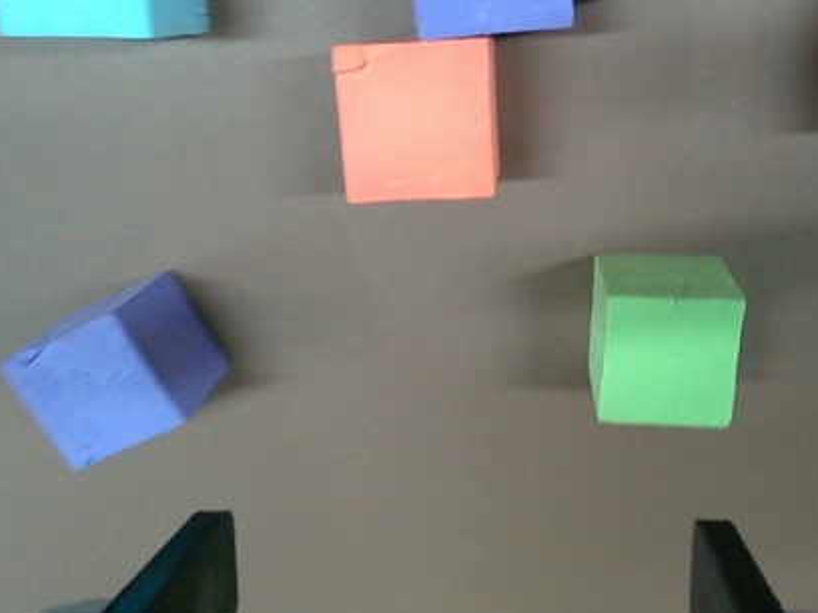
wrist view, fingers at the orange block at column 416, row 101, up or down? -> Up
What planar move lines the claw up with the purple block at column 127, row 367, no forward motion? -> Left by 16.0cm, then up by 0.2cm
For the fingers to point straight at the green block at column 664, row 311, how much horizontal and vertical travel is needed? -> Right by 7.4cm, then up by 2.8cm
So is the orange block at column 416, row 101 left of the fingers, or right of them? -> Left
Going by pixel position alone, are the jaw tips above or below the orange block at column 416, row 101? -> Below
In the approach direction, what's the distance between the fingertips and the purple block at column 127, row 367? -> 17.6cm
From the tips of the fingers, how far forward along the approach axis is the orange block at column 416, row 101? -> 14.8cm
